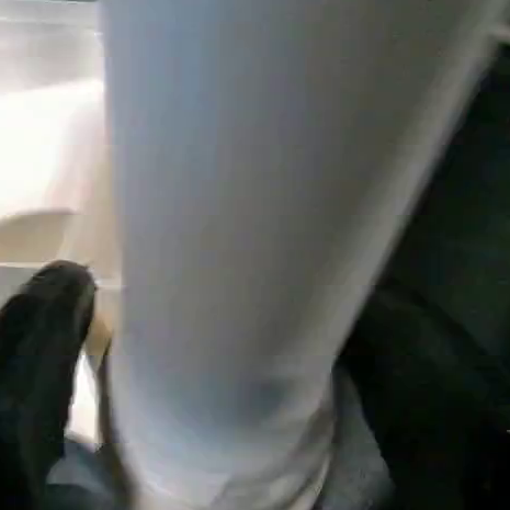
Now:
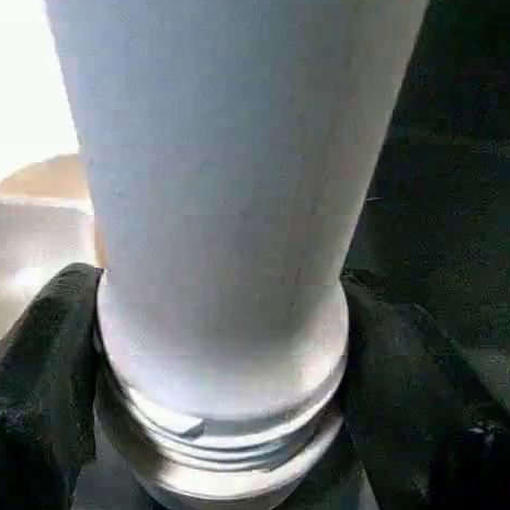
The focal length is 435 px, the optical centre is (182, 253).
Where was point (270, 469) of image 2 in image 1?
out of view
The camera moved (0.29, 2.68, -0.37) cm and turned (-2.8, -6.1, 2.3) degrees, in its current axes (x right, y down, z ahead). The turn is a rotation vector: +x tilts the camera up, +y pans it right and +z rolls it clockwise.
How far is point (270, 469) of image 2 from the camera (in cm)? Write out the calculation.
Match in image 1: out of view, so can't triangulate
Estimated depth ~ 8.2 cm
